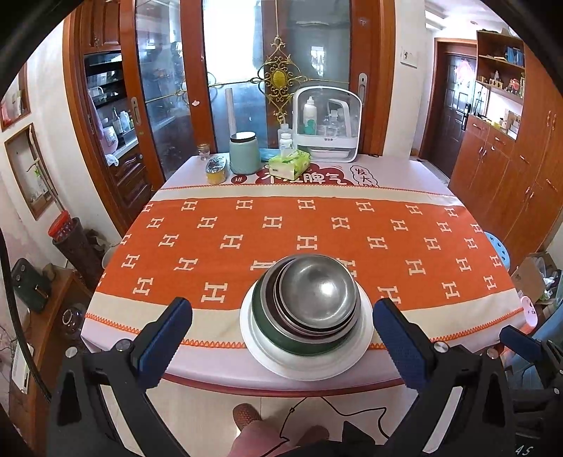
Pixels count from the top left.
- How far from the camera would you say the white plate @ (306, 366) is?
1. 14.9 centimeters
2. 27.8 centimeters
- 2. 27.8 centimeters
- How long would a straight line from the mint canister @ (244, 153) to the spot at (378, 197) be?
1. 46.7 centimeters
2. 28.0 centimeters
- 1. 46.7 centimeters
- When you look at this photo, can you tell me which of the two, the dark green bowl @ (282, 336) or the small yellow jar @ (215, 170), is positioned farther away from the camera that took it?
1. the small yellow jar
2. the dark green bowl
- 1. the small yellow jar
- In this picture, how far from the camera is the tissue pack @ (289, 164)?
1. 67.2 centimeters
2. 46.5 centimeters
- 1. 67.2 centimeters
